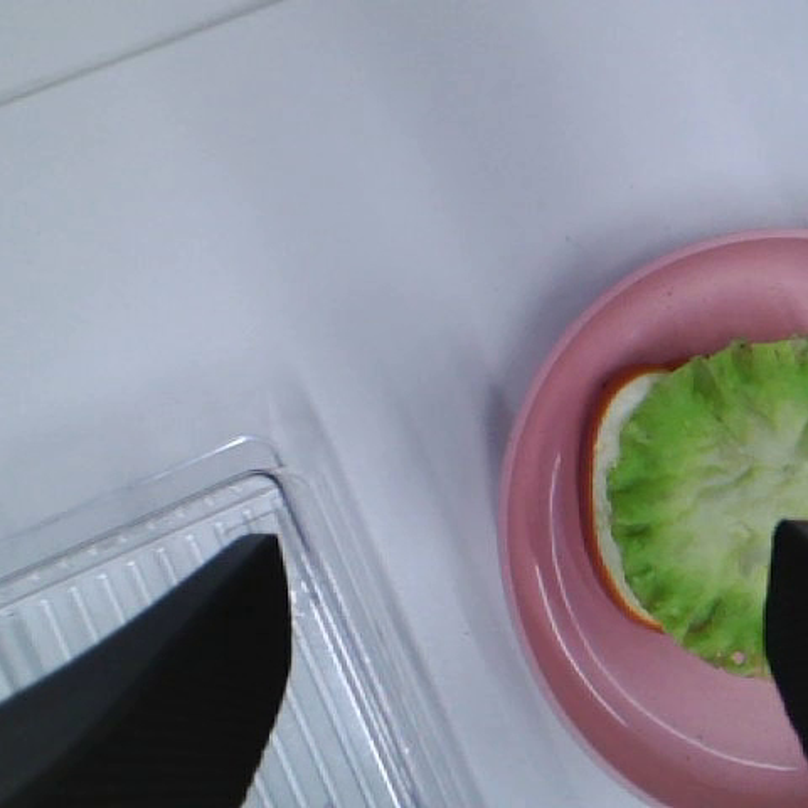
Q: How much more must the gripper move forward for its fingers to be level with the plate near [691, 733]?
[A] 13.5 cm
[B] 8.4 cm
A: A
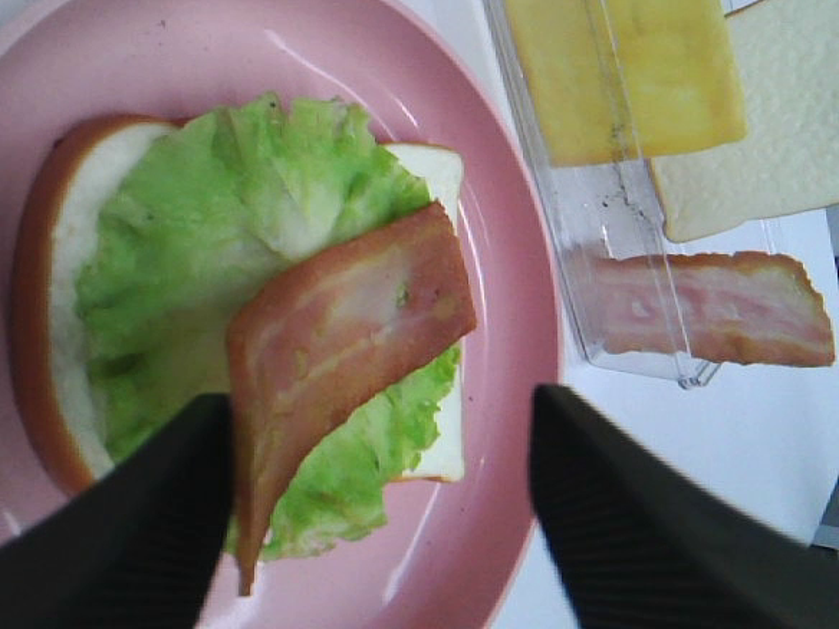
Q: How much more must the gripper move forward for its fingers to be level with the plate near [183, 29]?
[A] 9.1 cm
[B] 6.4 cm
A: A
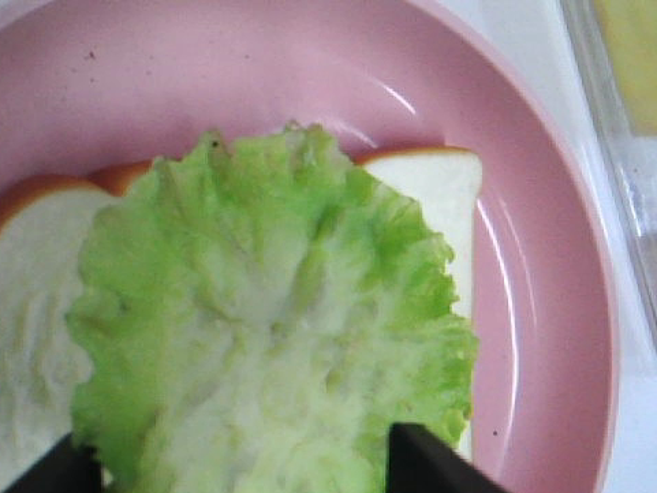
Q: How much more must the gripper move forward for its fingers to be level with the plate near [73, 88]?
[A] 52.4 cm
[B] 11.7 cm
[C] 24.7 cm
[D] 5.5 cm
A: D
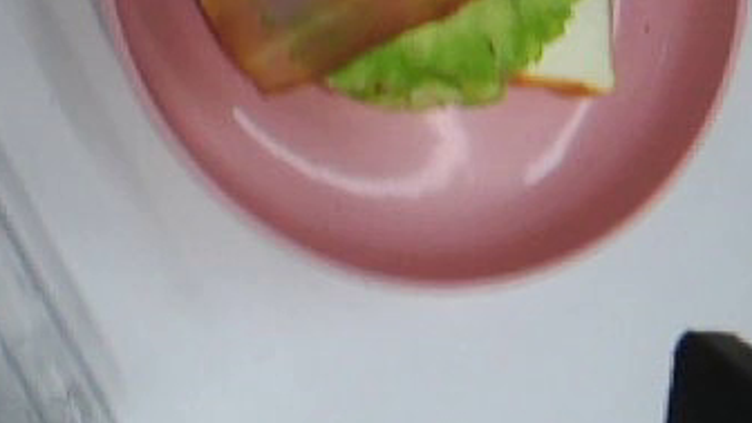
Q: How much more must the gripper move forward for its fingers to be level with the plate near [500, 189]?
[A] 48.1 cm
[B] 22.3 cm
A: B
